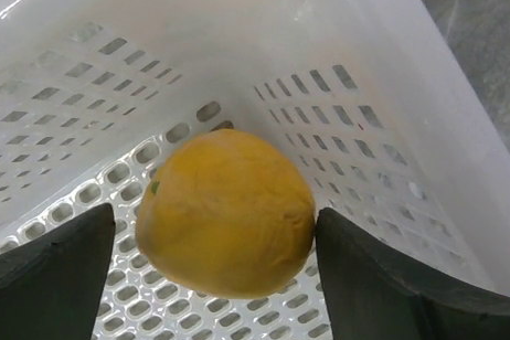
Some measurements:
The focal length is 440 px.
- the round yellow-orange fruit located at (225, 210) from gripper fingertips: 24 millimetres
